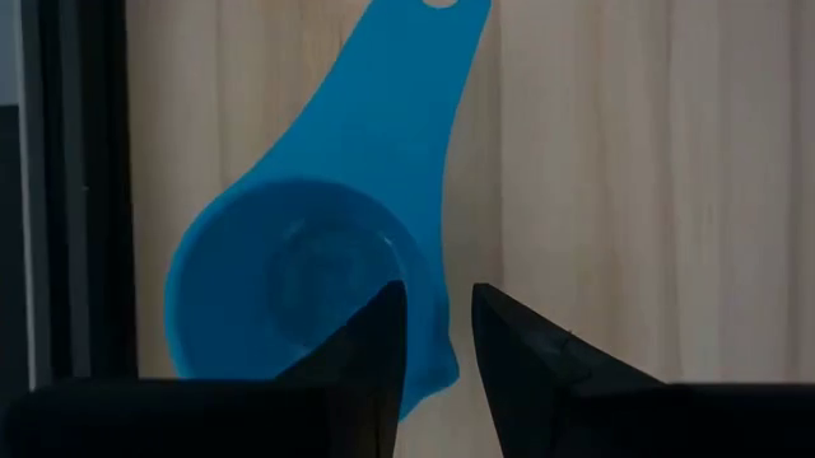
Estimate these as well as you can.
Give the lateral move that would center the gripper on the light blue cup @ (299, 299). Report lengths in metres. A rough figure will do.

left 0.05m

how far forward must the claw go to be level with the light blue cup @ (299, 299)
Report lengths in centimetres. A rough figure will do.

about 2cm

